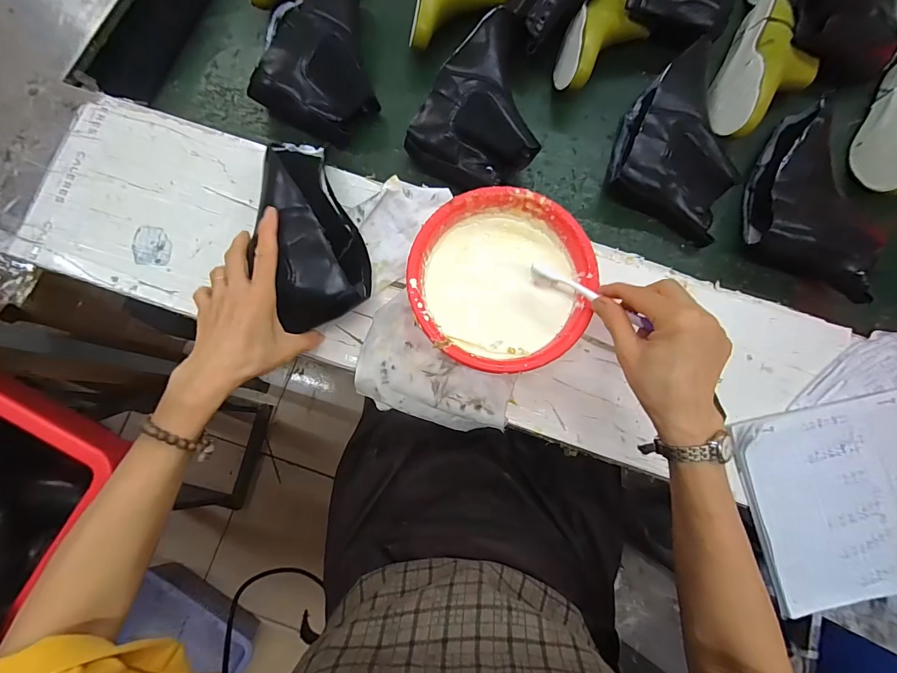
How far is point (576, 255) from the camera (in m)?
0.392
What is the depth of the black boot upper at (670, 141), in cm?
51.7
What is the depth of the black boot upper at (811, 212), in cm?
49.9
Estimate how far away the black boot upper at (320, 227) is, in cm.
42.7
